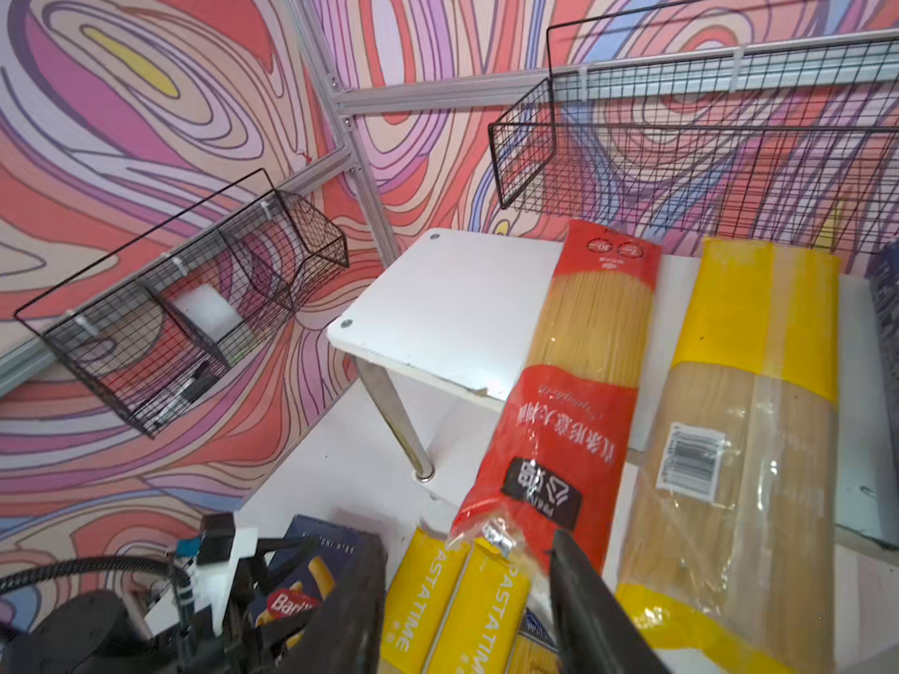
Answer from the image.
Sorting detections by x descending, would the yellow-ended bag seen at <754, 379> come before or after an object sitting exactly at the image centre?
before

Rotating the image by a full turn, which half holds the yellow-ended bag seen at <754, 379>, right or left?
right

